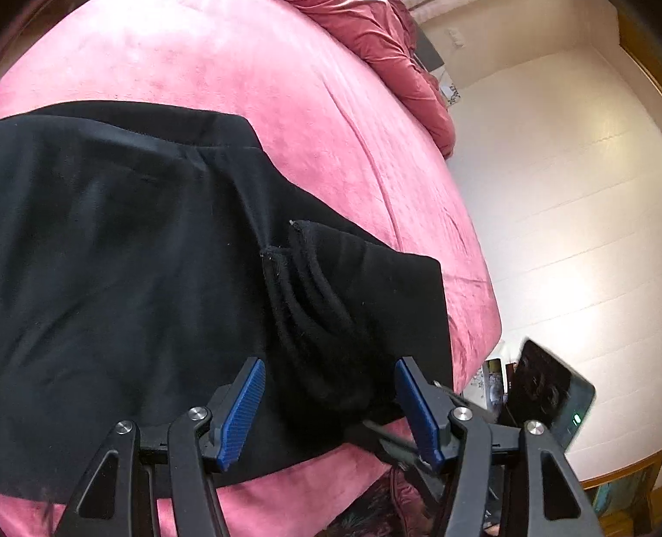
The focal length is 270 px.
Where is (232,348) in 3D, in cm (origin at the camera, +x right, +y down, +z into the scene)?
(-6.3, 5.0, 15.5)

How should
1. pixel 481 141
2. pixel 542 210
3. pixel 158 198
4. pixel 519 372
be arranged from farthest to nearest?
pixel 481 141 > pixel 542 210 > pixel 519 372 > pixel 158 198

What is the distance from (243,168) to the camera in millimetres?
182

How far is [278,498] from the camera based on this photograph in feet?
0.47

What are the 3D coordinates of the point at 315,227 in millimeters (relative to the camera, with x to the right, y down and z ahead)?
(-11, -30, 192)

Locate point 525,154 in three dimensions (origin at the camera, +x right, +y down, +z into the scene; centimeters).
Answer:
(152.5, -93.4, 153.7)

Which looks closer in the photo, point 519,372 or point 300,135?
point 519,372

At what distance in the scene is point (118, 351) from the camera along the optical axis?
102mm

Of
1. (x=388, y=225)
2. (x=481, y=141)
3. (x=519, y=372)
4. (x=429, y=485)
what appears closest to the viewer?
(x=429, y=485)

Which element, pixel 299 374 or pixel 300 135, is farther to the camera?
pixel 300 135

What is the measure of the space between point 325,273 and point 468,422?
140mm

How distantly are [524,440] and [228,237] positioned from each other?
7.64 inches

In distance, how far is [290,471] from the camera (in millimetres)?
159

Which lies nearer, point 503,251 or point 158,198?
point 158,198

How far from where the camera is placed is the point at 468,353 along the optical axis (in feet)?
1.86

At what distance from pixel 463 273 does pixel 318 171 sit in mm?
594

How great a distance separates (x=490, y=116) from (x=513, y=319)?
1.70m

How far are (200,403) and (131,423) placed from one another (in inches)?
3.07

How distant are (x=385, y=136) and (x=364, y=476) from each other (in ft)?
2.11

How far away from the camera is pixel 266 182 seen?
19.5 cm

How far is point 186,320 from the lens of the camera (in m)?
0.14

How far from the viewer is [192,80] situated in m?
0.19

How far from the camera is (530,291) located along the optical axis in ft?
4.83
